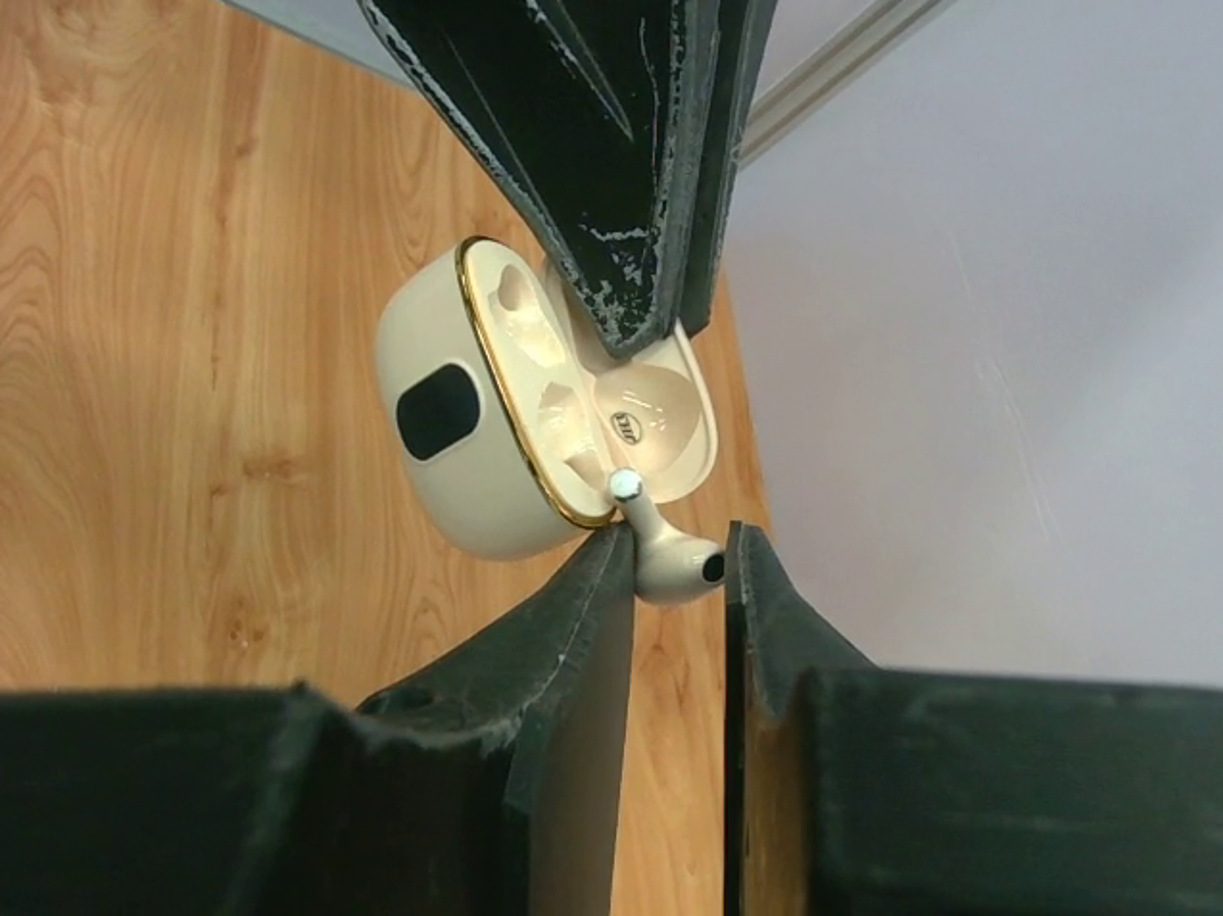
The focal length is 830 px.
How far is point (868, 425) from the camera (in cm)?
68.7
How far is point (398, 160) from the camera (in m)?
0.59
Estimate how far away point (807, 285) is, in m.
0.76
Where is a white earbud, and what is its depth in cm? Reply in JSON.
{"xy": [676, 559], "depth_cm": 13.9}
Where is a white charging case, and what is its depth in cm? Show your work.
Position in the image: (519, 411)
Endpoints: (483, 238), (594, 527)
Size in pixels = √((594 − 483)² + (527 − 238)²) = 310 px
True size ≈ 5.2 cm
Depth = focal length × true size / size in pixels = 830 × 5.2 / 310 = 13.9 cm
